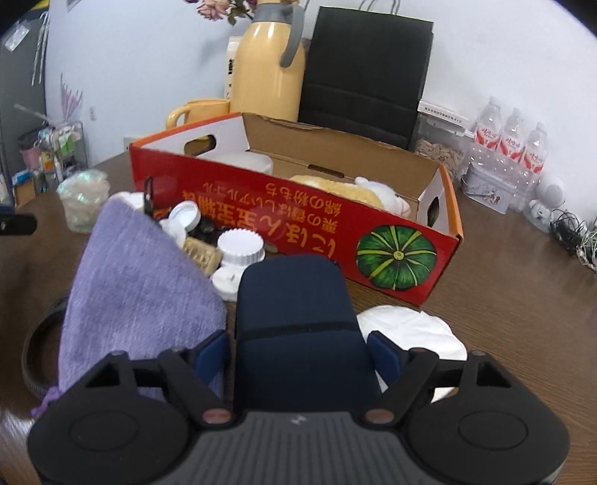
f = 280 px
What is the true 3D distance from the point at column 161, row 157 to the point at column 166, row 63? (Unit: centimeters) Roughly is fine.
90

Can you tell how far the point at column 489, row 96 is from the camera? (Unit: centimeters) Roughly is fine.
42

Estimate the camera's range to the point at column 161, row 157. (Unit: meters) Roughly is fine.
0.23

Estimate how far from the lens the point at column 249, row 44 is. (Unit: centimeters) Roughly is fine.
38

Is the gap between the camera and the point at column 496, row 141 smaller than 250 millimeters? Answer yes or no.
no

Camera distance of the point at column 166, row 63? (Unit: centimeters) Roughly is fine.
73

